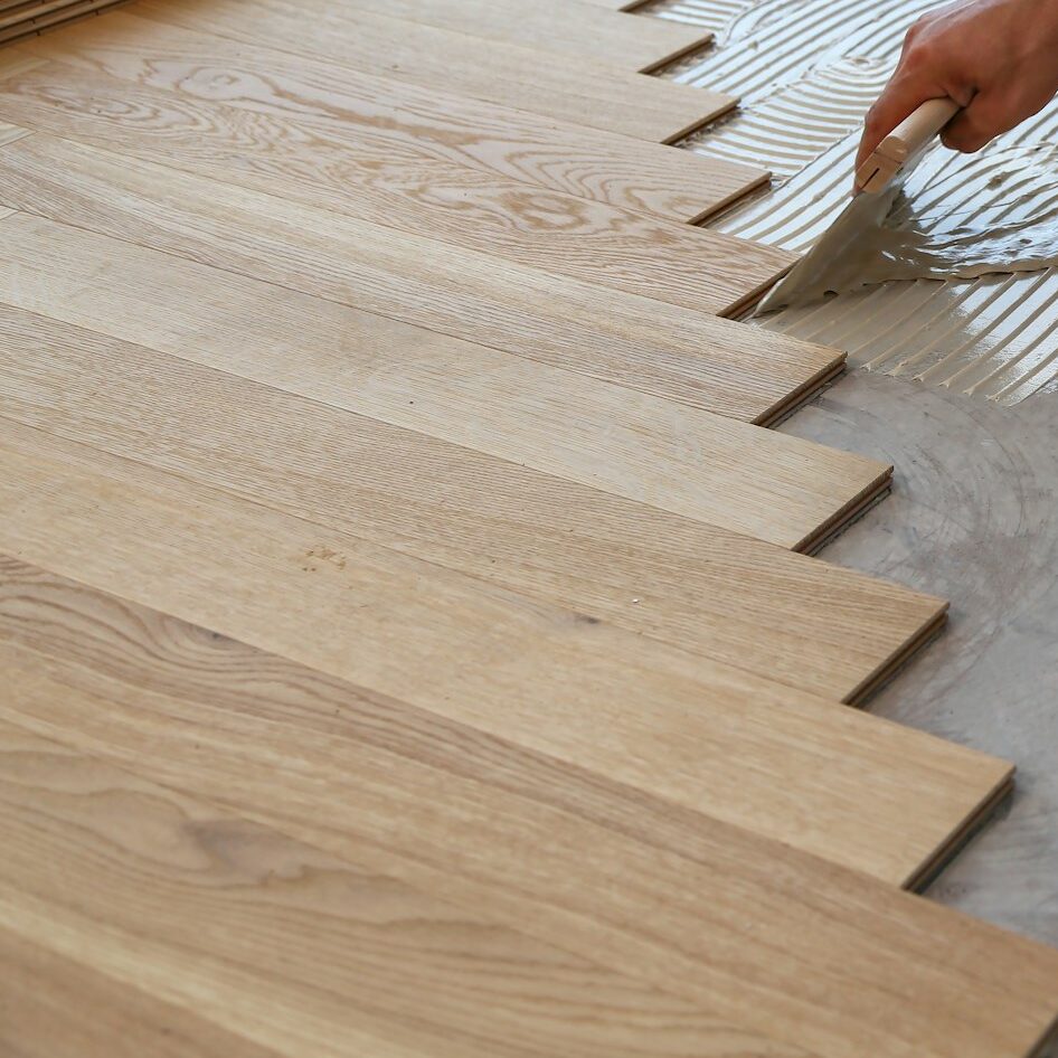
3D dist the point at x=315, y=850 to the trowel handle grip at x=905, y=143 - 0.67 metres
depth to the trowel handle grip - 1.54 metres
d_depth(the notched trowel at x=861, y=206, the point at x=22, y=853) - 0.43 metres
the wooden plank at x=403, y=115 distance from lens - 1.82 metres
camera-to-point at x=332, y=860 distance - 1.17 metres
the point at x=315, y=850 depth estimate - 1.17 metres
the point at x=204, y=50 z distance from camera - 1.95 metres
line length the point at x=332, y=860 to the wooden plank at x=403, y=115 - 0.83 metres
